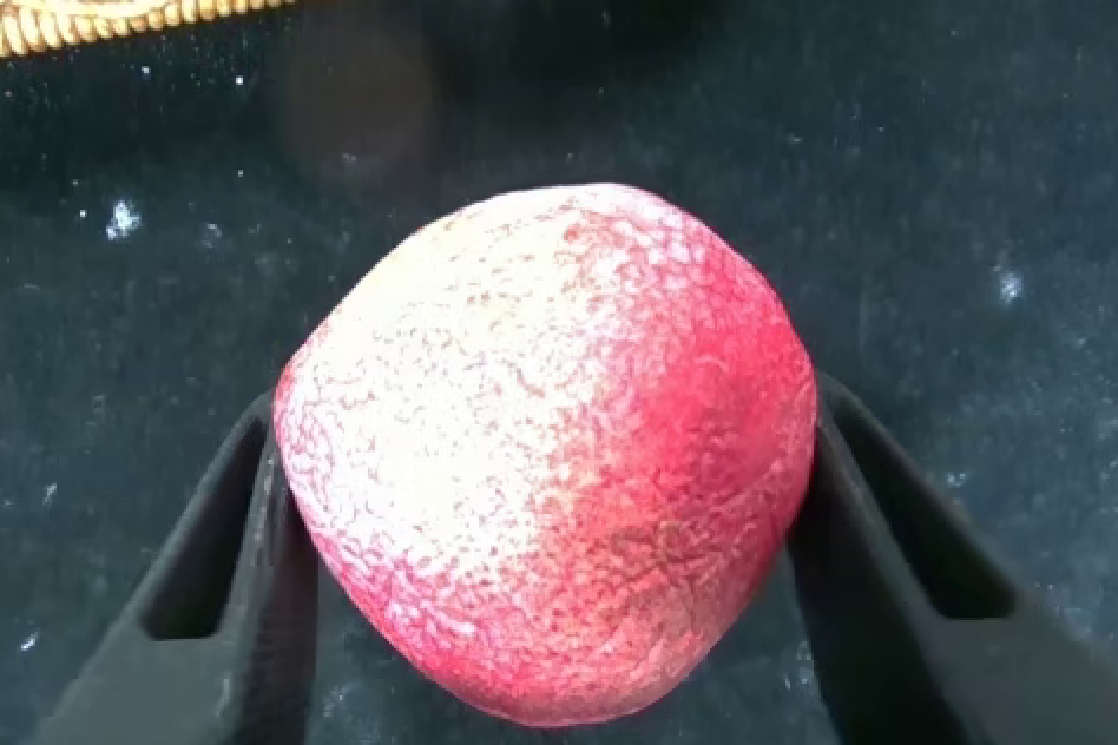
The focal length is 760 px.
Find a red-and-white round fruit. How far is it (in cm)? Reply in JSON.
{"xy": [548, 399], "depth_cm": 8.2}
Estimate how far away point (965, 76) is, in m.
0.13
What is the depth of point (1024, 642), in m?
0.07
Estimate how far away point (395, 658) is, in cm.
14.6
